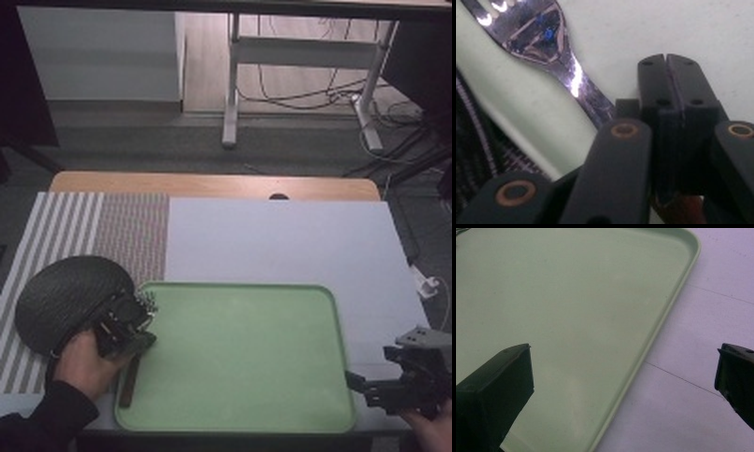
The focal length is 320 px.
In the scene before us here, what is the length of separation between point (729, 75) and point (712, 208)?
0.046 meters

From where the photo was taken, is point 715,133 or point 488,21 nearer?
point 715,133

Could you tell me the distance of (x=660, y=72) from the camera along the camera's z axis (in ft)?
0.304

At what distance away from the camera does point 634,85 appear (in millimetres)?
107

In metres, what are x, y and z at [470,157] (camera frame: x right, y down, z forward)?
(-0.036, 0.012, 0.092)

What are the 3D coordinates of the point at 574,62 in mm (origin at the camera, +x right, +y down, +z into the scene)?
(-10, -16, 107)

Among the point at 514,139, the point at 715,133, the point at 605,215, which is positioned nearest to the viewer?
the point at 605,215

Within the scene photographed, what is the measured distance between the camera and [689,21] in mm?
107

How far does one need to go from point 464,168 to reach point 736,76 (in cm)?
8.8

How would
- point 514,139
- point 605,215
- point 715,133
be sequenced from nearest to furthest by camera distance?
1. point 605,215
2. point 715,133
3. point 514,139

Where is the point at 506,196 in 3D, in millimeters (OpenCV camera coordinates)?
(-19, 16, 64)

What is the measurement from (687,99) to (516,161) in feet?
0.180

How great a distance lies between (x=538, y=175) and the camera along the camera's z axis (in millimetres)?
69

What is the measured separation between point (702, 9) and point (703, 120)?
4.7 centimetres

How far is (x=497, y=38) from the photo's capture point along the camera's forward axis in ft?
0.358

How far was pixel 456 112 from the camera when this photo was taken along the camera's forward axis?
0.302 ft

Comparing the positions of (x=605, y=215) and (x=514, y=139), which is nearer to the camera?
(x=605, y=215)

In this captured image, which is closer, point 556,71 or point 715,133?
point 715,133

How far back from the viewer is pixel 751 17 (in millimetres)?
106

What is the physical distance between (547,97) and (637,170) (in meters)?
0.051

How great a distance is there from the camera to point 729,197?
7.5 centimetres

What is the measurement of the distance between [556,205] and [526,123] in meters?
0.044

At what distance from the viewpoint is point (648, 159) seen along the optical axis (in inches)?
2.74
